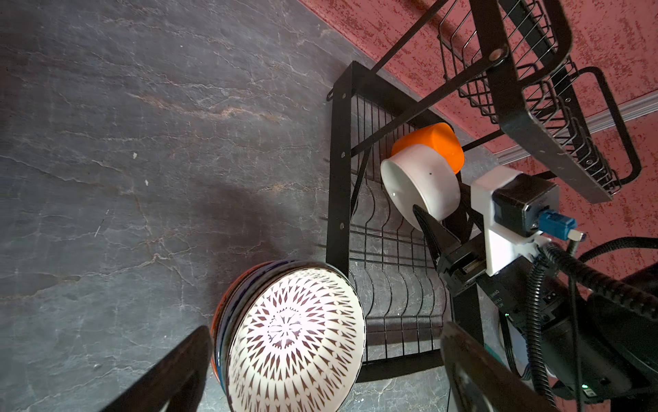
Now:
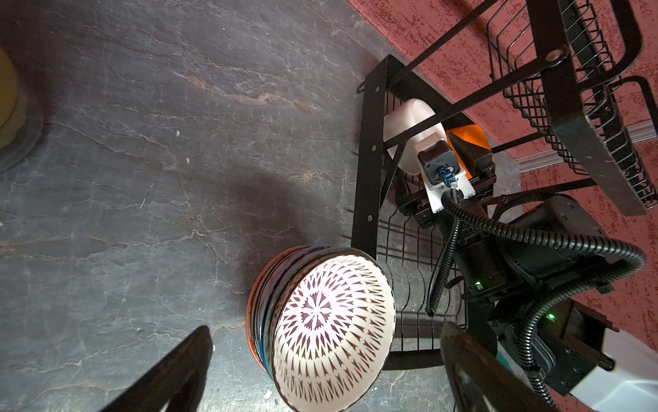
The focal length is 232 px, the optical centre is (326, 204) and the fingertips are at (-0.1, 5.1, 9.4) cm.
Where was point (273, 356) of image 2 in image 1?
[229, 384]
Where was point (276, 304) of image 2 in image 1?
[233, 327]
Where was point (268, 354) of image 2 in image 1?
[224, 382]
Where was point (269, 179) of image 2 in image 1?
[237, 194]
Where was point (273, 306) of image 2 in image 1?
[230, 329]
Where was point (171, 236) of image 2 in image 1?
[130, 263]
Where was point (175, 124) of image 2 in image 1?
[132, 146]
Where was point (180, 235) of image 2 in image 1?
[140, 261]
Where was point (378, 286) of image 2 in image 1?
[346, 297]
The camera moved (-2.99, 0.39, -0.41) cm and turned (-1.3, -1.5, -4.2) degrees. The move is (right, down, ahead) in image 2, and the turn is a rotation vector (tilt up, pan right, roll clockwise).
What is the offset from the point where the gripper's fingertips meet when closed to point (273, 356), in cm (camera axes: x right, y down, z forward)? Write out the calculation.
Same point in image 1: (229, 384)
Lens distortion: small
Without the rotation = (229, 384) rotated by (1.3, 1.5, 4.2) degrees = (225, 367)
Parallax in x = 225 - 273 = -48 px
Pixels from centre = 225 - 326 = -101 px
Depth = (focal length · move right - pixels from centre · move ahead) / parallax = (232 · (-2.99) - (-101) · (-0.41)) / (-48) = (-693.68 - 41.41) / (-48) = -735.09 / (-48) = 15.3 cm
Right of the camera ≈ -3.5 cm
Down from the camera ≈ 9.3 cm
From the fingertips = (right, down, depth) - fingertips = (-3.5, 9.3, 15.3) - (-0.1, 5.1, 9.4) = (-3.4, 4.2, 5.9) cm
Between the fingers? no
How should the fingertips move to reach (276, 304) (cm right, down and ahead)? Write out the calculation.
Same point in image 1: (233, 327)
Lens distortion: small
Without the rotation = (233, 327) rotated by (1.3, 1.5, 4.2) degrees = (233, 312)
Parallax in x = 233 - 276 = -43 px
Pixels from centre = 233 - 326 = -93 px
Depth = (focal length · move right - pixels from centre · move ahead) / parallax = (232 · (-2.99) - (-93) · (-0.41)) / (-43) = (-693.68 - 38.13) / (-43) = -731.81 / (-43) = 17.0 cm
Right of the camera ≈ -3.7 cm
Down from the camera ≈ 6.8 cm
From the fingertips = (right, down, depth) - fingertips = (-3.7, 6.8, 17.0) - (-0.1, 5.1, 9.4) = (-3.6, 1.7, 7.6) cm
Between the fingers? no
